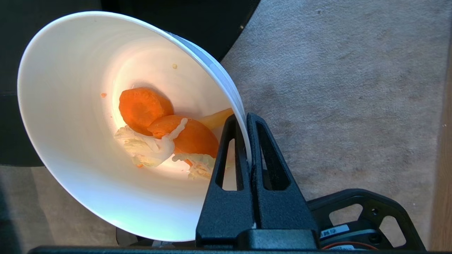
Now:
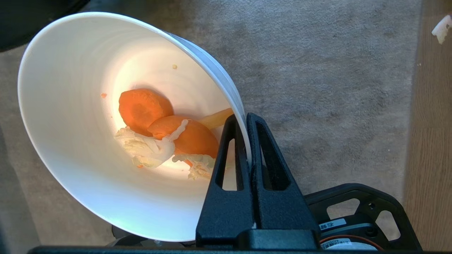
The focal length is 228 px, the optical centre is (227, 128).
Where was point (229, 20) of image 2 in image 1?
[258, 83]
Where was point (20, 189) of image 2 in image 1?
[49, 231]
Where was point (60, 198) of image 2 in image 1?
[88, 240]
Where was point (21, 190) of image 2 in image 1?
[50, 232]
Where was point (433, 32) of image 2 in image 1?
out of view
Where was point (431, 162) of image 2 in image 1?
out of view
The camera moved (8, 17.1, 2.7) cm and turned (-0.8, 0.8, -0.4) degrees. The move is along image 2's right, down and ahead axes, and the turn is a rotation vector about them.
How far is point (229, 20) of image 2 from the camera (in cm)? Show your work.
Same point in image 1: (258, 83)
Lens distortion: small
Corrected for the turn = (258, 83) rotated by (0.8, -0.8, 0.4) degrees = (255, 80)
Parallax in y = 80 − 20 = 60 px
Pixels from centre = 80 − 128 = -48 px
Depth = (focal length × move down − pixels from centre × move ahead) / parallax = (228 × 17.1 − (-48) × 2.7) / 60 = (3898.8 − (-129.6)) / 60 = 4028.4 / 60 = 67.1 cm
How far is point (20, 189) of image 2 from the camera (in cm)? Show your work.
Same point in image 1: (49, 231)
Lens distortion: small
Corrected for the turn = (49, 231) rotated by (0.8, -0.8, 0.4) degrees = (44, 227)
Parallax in y = 227 − 189 = 38 px
Pixels from centre = 227 − 128 = 99 px
Depth = (focal length × move down − pixels from centre × move ahead) / parallax = (228 × 17.1 − 99 × 2.7) / 38 = (3898.8 − 267.3) / 38 = 3631.5 / 38 = 95.6 cm
